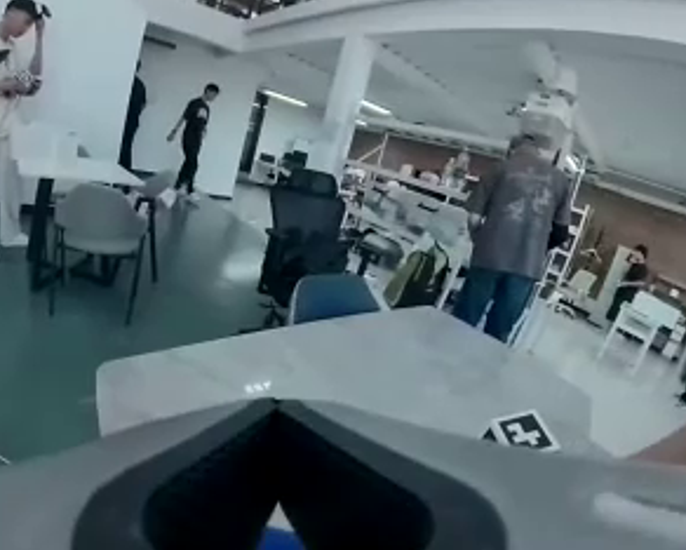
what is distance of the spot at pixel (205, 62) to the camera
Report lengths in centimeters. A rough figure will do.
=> 440 cm
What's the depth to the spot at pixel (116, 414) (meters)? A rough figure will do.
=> 0.42 m
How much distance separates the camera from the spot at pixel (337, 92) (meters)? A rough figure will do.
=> 3.01 m
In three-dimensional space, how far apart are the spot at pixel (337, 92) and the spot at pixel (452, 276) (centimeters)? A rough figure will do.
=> 206 cm
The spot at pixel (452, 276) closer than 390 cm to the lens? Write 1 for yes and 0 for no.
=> 1
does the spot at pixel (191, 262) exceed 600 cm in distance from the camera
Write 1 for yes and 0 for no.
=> 0
